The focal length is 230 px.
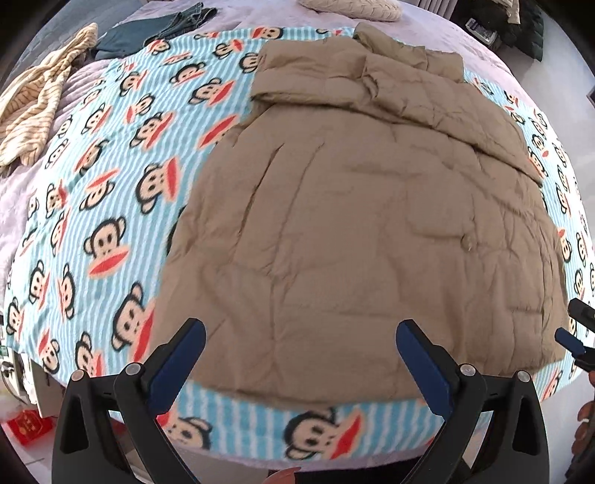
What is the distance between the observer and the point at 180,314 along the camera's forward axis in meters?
0.163

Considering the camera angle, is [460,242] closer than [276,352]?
No

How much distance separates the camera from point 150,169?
0.244 metres

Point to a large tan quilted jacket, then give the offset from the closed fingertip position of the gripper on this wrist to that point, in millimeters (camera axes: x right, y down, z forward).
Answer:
(356,208), offset (49, -74, 59)

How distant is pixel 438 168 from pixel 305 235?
175 millimetres

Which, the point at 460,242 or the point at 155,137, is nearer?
the point at 460,242

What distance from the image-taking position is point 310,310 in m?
0.168

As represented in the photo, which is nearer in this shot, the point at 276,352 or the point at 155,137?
the point at 276,352

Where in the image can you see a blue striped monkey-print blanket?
(111,194)

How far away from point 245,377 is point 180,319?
0.224ft

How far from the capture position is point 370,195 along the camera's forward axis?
7.61 inches

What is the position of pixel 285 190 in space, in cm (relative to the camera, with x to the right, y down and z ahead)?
(-1.2, -5.7, 19.9)

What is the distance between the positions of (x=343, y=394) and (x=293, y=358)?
47 millimetres

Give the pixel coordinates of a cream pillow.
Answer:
(353, 9)

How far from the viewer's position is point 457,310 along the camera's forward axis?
159mm

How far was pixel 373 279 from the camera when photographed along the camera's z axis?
6.77 inches

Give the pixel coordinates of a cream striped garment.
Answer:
[33, 111]

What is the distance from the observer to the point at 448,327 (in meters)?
0.155

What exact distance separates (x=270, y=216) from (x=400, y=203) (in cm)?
11.7

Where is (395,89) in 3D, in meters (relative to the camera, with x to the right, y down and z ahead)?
(0.133, -0.227, 0.237)

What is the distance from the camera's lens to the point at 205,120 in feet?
0.881
